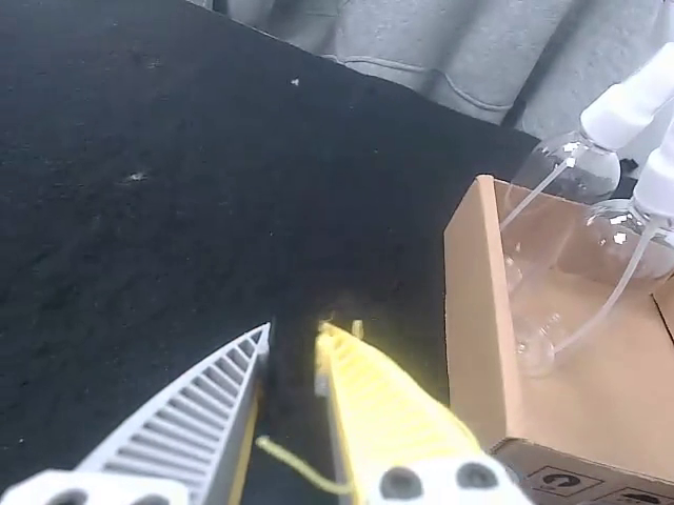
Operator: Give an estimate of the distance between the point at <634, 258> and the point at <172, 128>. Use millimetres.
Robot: Approximately 267 mm.
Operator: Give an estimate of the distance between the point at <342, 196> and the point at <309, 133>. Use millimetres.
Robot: Approximately 65 mm.
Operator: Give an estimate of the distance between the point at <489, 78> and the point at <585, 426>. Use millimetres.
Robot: Approximately 447 mm.
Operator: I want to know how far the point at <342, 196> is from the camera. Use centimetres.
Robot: Approximately 30.6 cm.
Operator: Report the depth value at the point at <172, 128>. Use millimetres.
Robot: Approximately 311 mm.
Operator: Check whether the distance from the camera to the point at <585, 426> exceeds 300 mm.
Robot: No.
